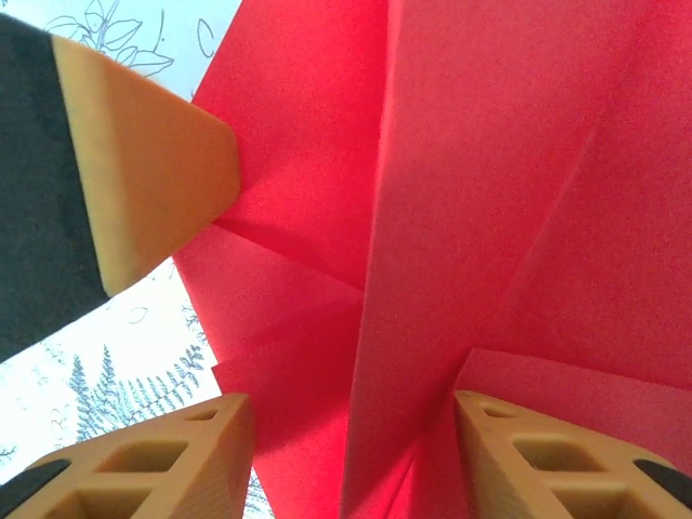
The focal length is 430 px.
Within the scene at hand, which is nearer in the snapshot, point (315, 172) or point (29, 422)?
point (315, 172)

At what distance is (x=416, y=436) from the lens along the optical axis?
9.4 cm

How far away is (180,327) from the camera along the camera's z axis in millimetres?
137

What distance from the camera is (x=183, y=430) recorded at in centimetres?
7.4

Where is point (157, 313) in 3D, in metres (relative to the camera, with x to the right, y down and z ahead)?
(-0.063, 0.018, 0.141)

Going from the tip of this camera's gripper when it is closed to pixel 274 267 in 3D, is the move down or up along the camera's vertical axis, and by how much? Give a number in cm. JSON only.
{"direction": "up", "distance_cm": 3.2}

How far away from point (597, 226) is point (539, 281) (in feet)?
0.05

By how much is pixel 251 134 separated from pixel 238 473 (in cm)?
7.1

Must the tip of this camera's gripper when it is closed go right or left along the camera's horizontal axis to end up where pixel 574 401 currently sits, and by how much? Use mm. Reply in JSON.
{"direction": "right", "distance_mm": 43}

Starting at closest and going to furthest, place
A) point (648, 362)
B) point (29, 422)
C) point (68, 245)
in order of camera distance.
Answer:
point (68, 245), point (648, 362), point (29, 422)

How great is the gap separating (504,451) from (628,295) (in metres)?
0.04

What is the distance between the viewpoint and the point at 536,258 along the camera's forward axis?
8.6cm

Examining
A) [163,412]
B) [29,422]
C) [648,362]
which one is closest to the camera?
[648,362]

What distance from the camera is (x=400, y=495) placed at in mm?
101

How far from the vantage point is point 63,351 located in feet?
0.55

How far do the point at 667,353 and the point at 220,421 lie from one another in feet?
0.27

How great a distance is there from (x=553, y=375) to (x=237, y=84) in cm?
8.9

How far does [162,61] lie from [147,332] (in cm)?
8.7

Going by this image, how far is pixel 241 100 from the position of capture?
93 mm

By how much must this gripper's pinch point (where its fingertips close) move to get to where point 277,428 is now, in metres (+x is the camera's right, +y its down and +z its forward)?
(-0.017, 0.006, 0.006)

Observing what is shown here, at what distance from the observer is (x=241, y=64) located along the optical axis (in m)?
0.09

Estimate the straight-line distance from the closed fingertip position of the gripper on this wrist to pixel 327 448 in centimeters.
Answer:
1.6

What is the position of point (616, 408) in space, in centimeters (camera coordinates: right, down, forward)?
(5.0, 2.8, 7.8)

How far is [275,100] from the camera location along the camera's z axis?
9.2cm

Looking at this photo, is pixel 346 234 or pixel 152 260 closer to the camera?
pixel 152 260

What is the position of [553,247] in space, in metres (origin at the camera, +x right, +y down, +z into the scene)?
(0.041, -0.002, 0.085)

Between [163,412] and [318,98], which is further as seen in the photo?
[163,412]
